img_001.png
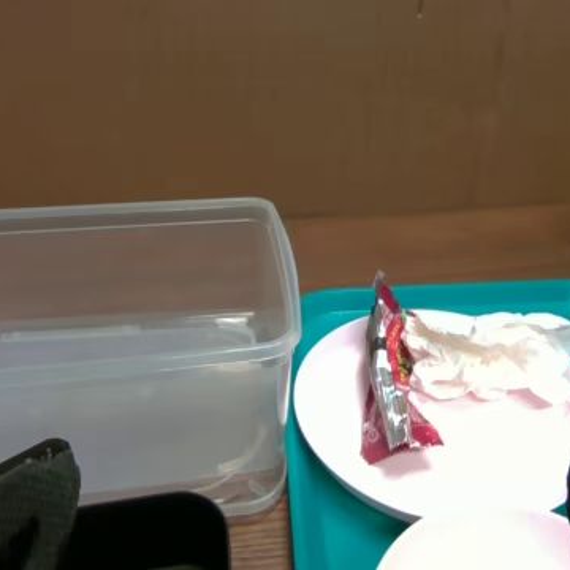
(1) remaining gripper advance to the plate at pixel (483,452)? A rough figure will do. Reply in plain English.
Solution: 163 mm along the approach axis.
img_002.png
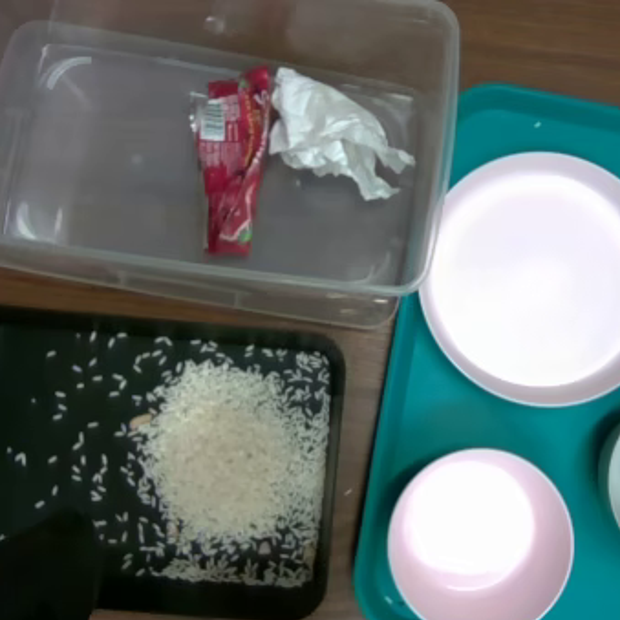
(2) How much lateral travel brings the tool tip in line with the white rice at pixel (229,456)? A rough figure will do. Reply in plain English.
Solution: It comes to 111 mm to the left.
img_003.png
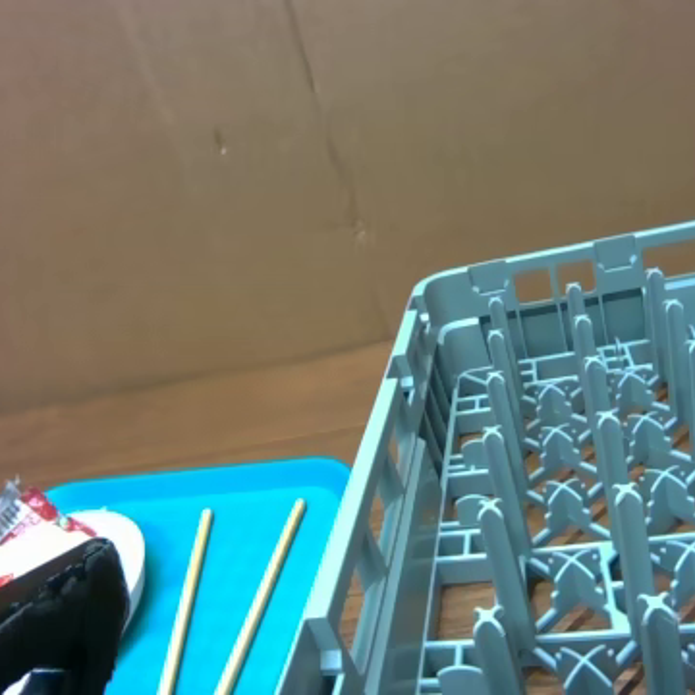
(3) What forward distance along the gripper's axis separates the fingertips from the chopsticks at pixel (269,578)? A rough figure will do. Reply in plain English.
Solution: 203 mm more.
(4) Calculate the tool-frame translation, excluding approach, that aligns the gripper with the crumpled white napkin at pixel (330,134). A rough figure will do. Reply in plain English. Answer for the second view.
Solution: Correction is 38 mm to the left and 16 mm up.
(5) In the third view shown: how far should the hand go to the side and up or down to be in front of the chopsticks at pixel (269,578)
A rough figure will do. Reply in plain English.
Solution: I'd say 90 mm to the left and 204 mm down.
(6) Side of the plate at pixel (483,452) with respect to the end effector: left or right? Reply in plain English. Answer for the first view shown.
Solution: Looks like right.
